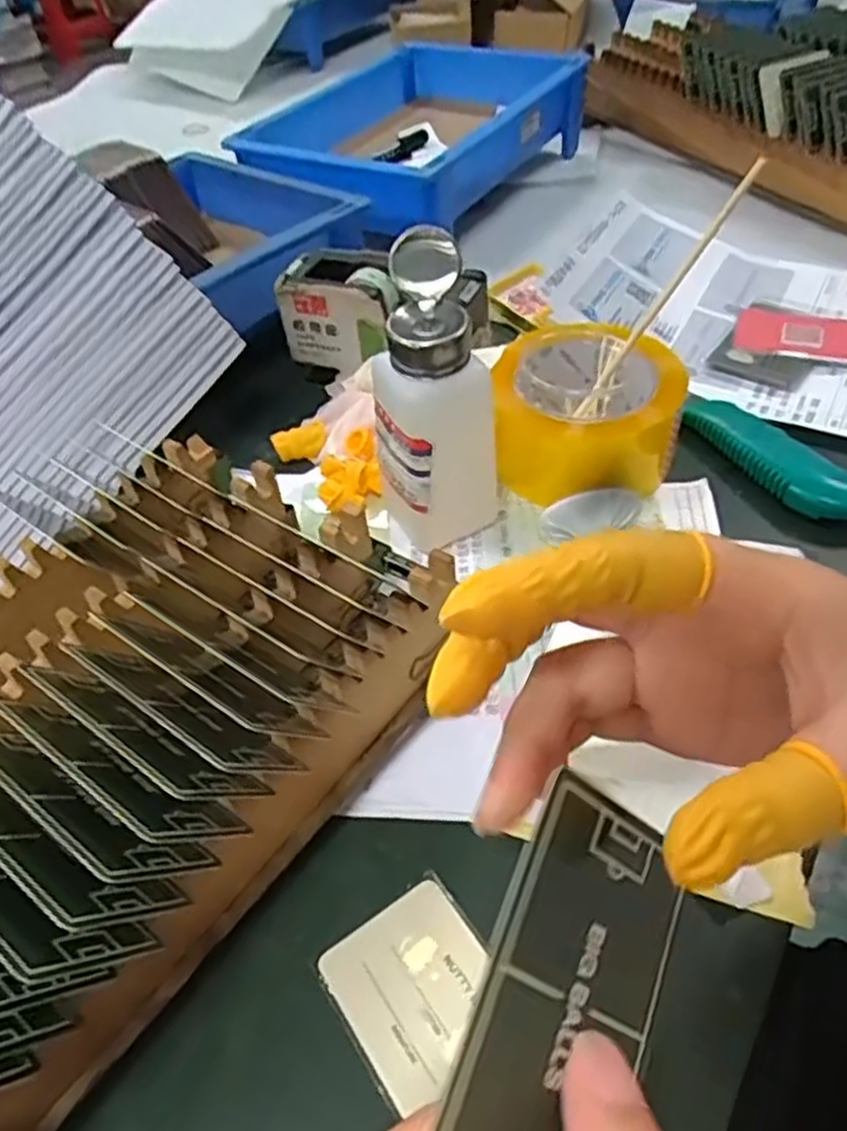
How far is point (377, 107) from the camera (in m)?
0.677
